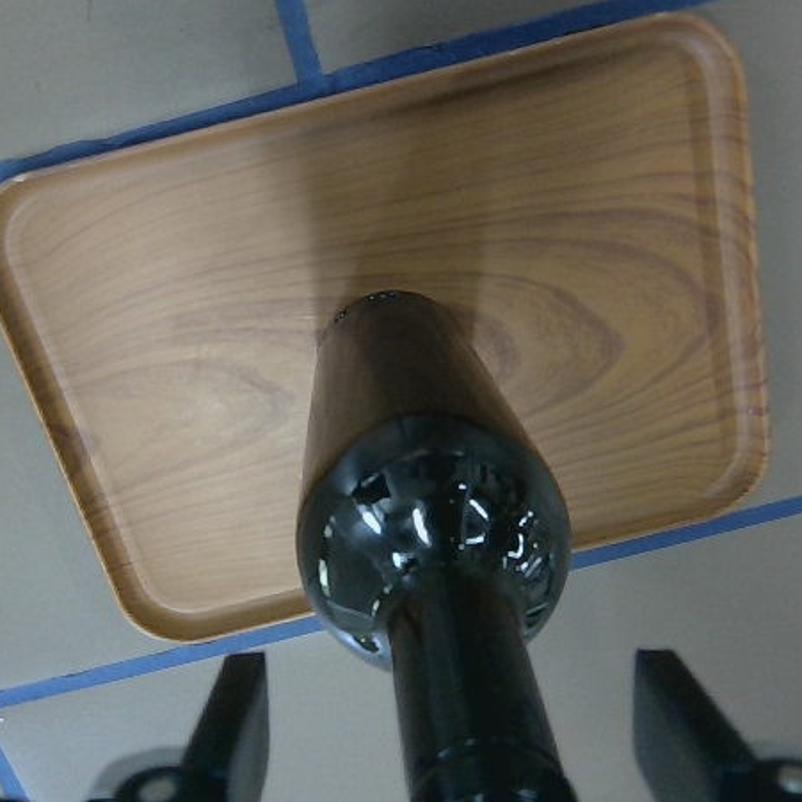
To be aimed dead at the tray @ (553,187), I should move in my camera view up.
To grasp the tray @ (553,187), the jaws have to slide right.
